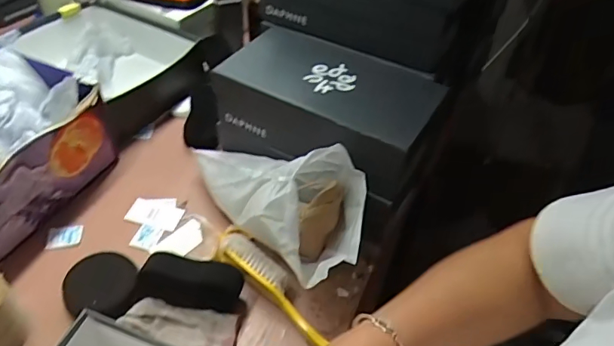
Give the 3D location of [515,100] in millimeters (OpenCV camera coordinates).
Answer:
(486, -168, 1119)

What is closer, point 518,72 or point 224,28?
point 224,28

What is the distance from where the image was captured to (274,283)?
60.3 cm

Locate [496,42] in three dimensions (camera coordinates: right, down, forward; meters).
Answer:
(0.403, -0.276, 1.020)

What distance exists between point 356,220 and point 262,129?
19.5 centimetres

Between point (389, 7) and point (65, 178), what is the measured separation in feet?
1.72

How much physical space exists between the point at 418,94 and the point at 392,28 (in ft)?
0.52

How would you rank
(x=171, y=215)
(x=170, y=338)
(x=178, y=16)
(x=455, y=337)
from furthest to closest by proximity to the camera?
(x=178, y=16) > (x=171, y=215) > (x=170, y=338) > (x=455, y=337)

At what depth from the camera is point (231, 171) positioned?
671 millimetres

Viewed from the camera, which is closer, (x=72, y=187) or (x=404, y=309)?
(x=404, y=309)

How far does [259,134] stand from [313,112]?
110mm

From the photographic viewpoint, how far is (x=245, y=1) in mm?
936

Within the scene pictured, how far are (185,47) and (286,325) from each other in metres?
0.58

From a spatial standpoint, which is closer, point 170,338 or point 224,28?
point 170,338

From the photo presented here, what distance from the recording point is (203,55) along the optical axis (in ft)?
2.99

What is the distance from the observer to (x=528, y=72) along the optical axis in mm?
1100

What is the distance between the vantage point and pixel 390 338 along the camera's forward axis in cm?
34.7

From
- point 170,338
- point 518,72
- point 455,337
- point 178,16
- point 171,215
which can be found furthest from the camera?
point 518,72

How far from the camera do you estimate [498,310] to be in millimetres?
392

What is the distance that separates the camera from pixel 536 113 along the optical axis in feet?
3.71

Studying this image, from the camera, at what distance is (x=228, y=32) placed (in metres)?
1.00

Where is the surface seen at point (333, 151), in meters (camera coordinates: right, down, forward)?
(0.033, -0.027, 0.593)

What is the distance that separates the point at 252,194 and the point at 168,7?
0.49 m
